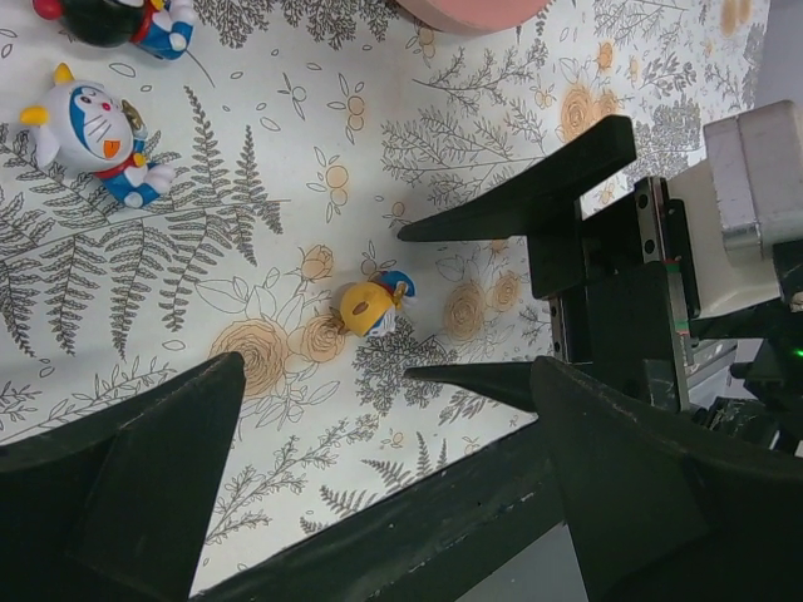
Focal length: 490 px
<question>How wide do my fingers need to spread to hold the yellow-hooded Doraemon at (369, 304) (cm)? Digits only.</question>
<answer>2.7</answer>
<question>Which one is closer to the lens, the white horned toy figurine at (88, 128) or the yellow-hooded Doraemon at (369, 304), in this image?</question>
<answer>white horned toy figurine</answer>
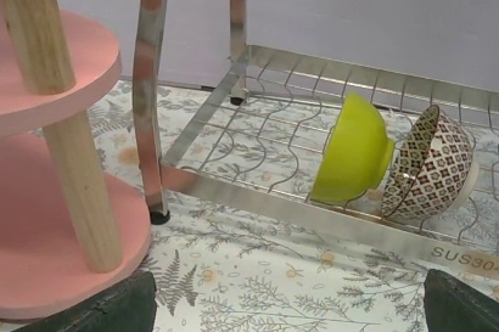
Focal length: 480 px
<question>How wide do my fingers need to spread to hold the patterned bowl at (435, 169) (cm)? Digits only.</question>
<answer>7.7</answer>
